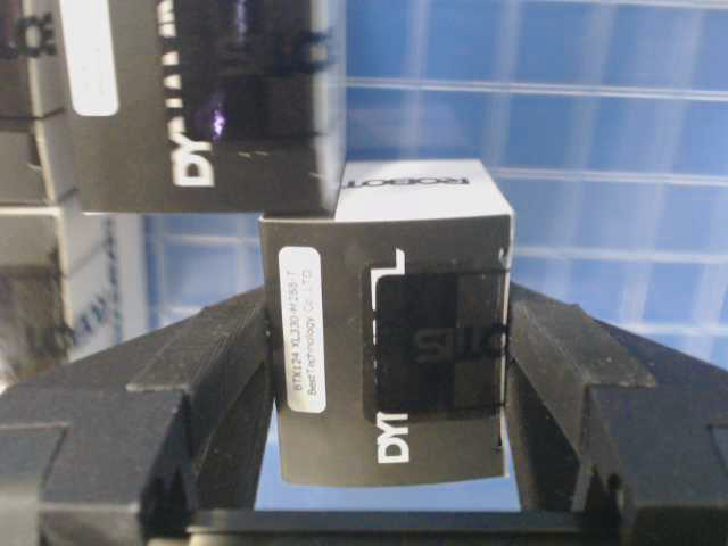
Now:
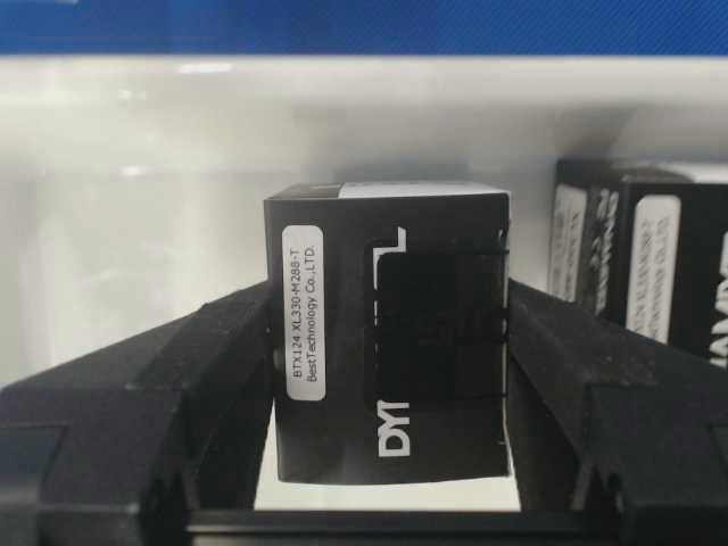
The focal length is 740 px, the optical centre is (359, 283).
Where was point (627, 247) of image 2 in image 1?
out of view
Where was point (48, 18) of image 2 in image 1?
out of view
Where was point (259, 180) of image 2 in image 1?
out of view
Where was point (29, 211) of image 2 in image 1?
out of view
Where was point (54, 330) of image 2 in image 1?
out of view
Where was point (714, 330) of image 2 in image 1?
out of view
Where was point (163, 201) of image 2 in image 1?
out of view
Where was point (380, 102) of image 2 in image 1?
out of view
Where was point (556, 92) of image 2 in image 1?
out of view
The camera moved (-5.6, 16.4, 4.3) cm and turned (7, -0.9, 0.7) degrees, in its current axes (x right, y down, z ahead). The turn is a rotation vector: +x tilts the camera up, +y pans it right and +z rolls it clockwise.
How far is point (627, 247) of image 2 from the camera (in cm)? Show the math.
In image 1: out of view, so can't triangulate
Estimated depth ≈ 14.4 cm
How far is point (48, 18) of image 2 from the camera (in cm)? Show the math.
In image 1: out of view, so can't triangulate
Estimated depth ≈ 18.5 cm
